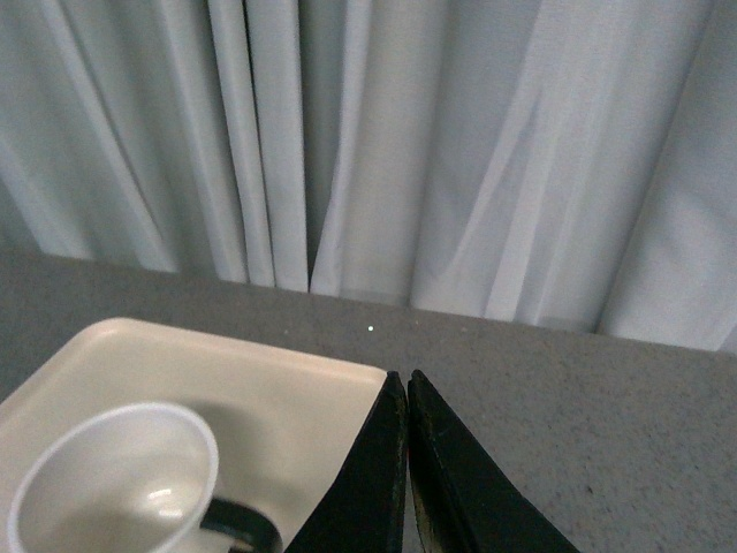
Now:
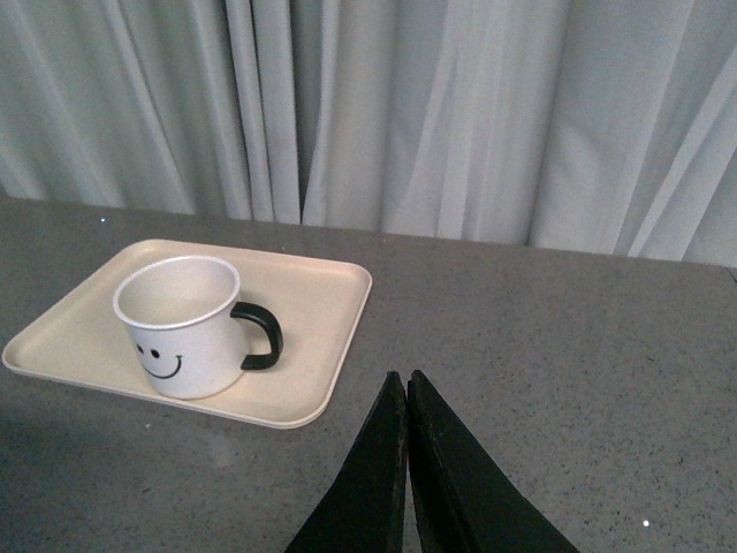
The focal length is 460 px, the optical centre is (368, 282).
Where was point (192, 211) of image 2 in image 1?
[173, 268]
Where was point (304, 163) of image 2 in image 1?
[314, 219]
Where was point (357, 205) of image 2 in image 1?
[381, 272]
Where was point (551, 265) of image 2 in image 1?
[638, 367]
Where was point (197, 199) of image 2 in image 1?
[180, 251]
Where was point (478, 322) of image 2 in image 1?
[555, 469]
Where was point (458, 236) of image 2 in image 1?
[512, 317]
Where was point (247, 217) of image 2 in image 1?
[240, 278]
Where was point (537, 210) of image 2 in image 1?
[619, 290]
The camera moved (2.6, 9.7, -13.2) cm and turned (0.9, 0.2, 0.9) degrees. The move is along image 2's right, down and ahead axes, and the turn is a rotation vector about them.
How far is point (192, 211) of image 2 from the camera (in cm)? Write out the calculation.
In image 1: (173, 268)
Lens distortion: small
Without the rotation = (173, 268) rotated by (-0.9, -0.2, -0.9) degrees = (171, 278)
Disparity in y = 278 - 211 = 67 px
Pixels from centre = 278 - 282 = -4 px
Depth = (focal length * move down - pixels from centre * move ahead) / disparity = (460 * 9.7 - (-4) * (-13.2)) / 67 = (4462 - 52.8) / 67 = 4409.2 / 67 = 65.8 cm
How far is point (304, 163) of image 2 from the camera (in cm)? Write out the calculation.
In image 1: (314, 219)
Lens distortion: small
Without the rotation = (314, 219) rotated by (-0.9, -0.2, -0.9) degrees = (312, 227)
Disparity in y = 227 - 163 = 64 px
Pixels from centre = 227 - 282 = -55 px
Depth = (focal length * move down - pixels from centre * move ahead) / disparity = (460 * 9.7 - (-55) * (-13.2)) / 64 = (4462 - 726) / 64 = 3736 / 64 = 58.4 cm
